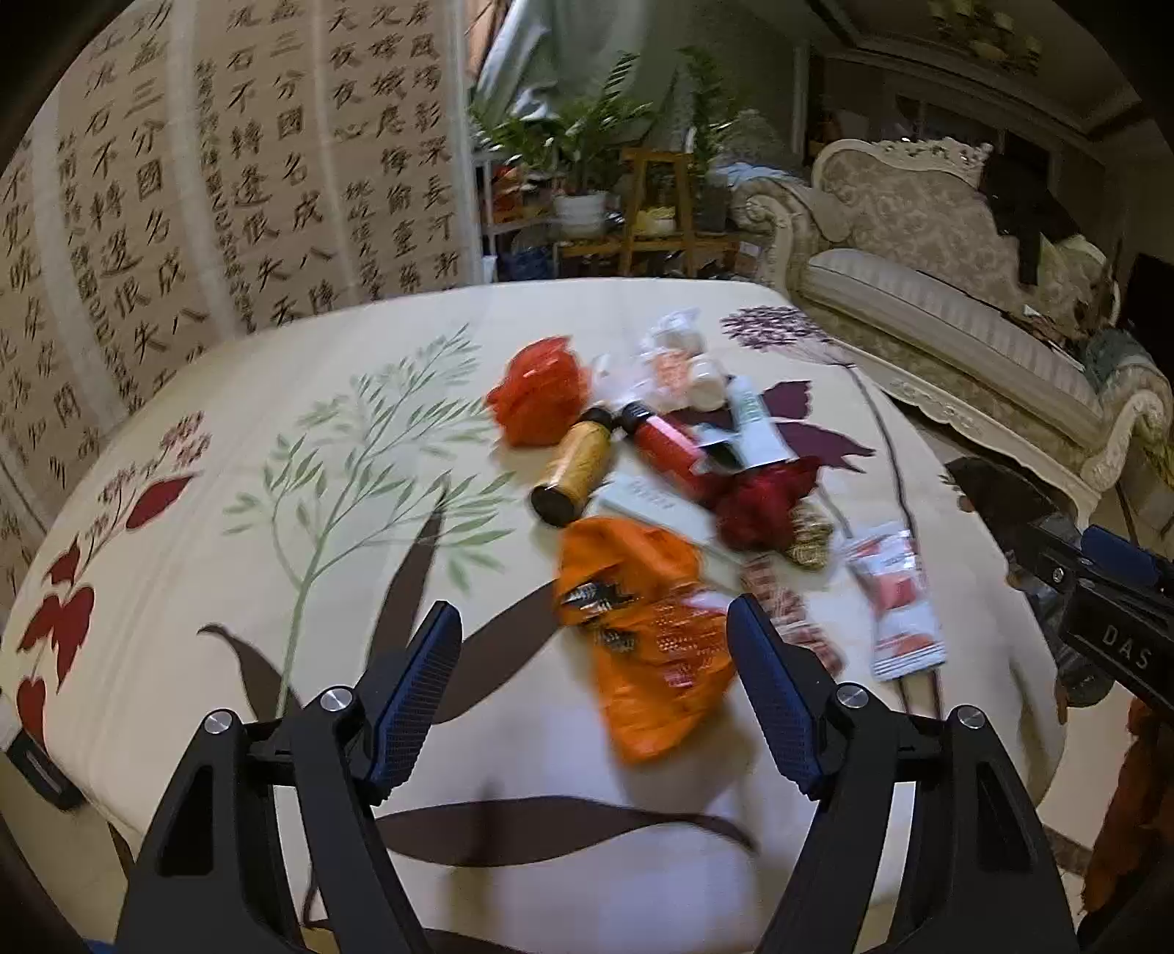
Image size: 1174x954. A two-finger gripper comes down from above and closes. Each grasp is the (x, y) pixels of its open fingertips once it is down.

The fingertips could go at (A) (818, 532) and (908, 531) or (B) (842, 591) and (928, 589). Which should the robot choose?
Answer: B

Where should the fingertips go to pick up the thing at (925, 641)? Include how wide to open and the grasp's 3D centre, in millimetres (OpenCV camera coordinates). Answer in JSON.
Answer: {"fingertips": [[865, 524], [923, 696]], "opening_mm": 89, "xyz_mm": [128, 46, 155]}

